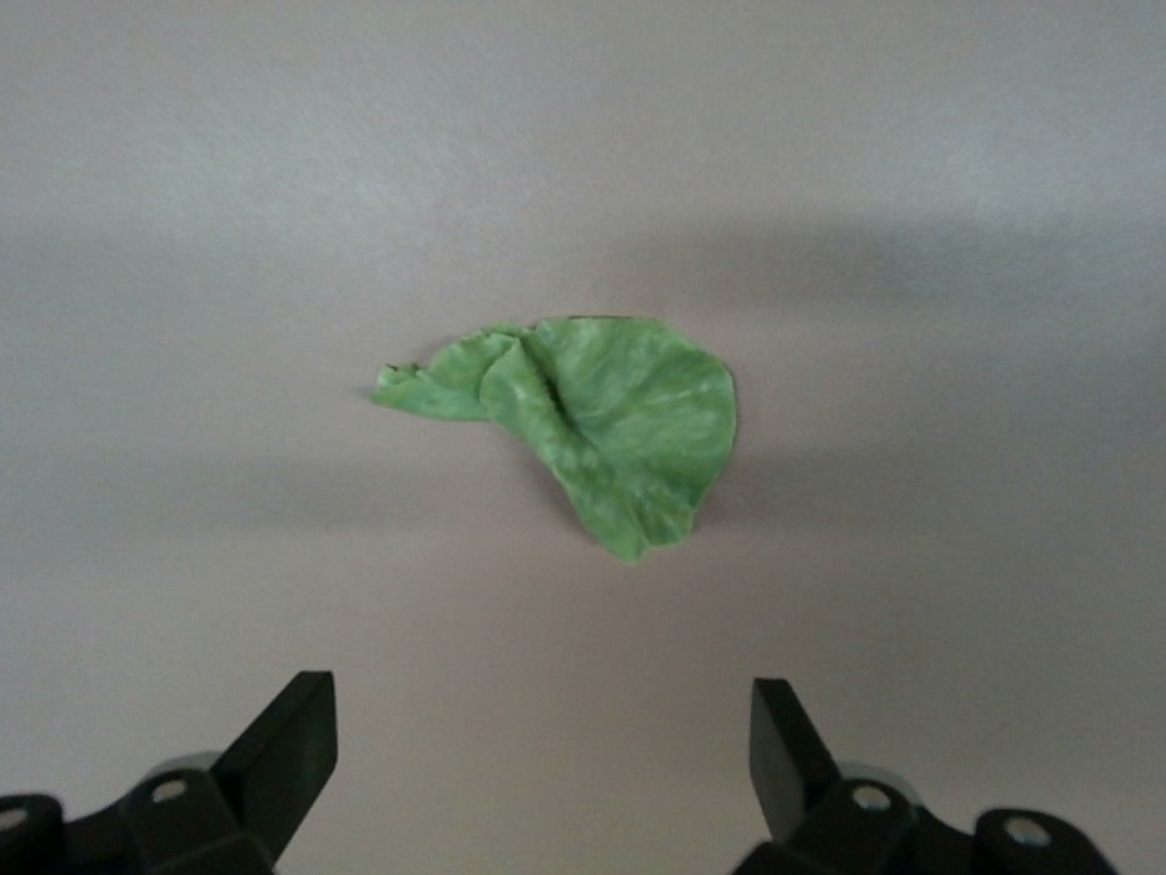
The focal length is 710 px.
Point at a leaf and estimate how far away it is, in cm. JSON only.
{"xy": [625, 409], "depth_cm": 29.2}
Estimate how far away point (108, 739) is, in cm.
35.2
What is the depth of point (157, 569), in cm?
32.4
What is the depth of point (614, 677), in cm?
33.6
